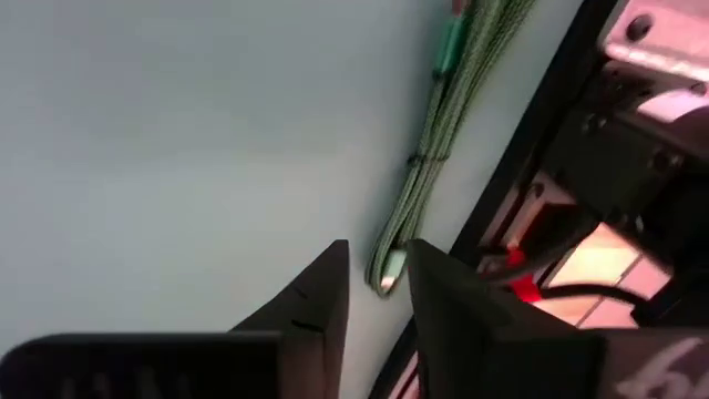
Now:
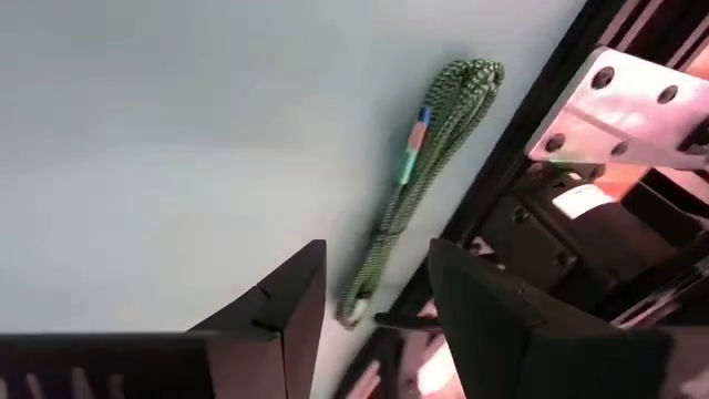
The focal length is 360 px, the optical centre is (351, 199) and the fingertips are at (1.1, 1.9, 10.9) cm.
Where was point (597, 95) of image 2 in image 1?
out of view
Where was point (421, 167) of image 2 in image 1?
[467, 46]
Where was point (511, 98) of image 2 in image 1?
out of view
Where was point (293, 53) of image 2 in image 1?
out of view
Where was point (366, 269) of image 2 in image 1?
[402, 211]
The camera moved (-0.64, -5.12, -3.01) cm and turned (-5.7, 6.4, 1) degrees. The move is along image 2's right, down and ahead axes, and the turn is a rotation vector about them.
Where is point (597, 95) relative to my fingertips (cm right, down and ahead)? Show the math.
Match in image 1: out of view, so can't triangulate
Depth ≈ 15.6 cm
Right of the camera = (x − centre x) × depth ÷ focal length = (597 − 351) × 15.6 ÷ 360 = 10.7 cm
Down from the camera = (y − centre y) × depth ÷ focal length = (95 − 199) × 15.6 ÷ 360 = -4.5 cm
From the fingertips = (right, down, depth) − fingertips = (10.7, -4.5, 15.6) − (1.1, 1.9, 10.9) = (9.6, -6.4, 4.7) cm
Is that point where the fingertips would close? no
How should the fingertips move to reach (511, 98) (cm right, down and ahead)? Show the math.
Match in image 1: out of view, so can't triangulate
Depth ≈ 16.1 cm
Right of the camera = (x − centre x) × depth ÷ focal length = (511 − 351) × 16.1 ÷ 360 = 7.2 cm
Down from the camera = (y − centre y) × depth ÷ focal length = (98 − 199) × 16.1 ÷ 360 = -4.5 cm
From the fingertips = (right, down, depth) − fingertips = (7.2, -4.5, 16.1) − (1.1, 1.9, 10.9) = (6.1, -6.4, 5.2) cm
Is that point where the fingertips would close? no
